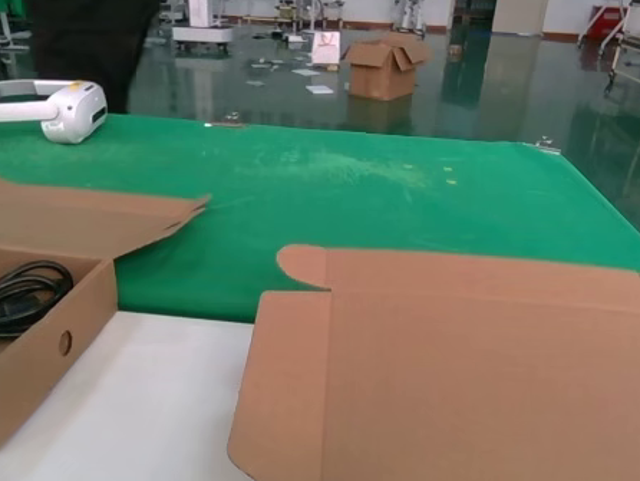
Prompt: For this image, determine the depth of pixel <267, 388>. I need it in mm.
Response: 296 millimeters.

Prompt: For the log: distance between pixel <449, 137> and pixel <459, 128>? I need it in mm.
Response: 163 millimeters.

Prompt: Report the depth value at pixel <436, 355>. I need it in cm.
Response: 33.5 centimeters.

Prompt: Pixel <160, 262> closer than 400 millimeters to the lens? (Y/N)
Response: N.

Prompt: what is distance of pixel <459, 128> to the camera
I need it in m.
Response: 3.341 meters.

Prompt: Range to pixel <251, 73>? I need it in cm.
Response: 432.3 centimeters.

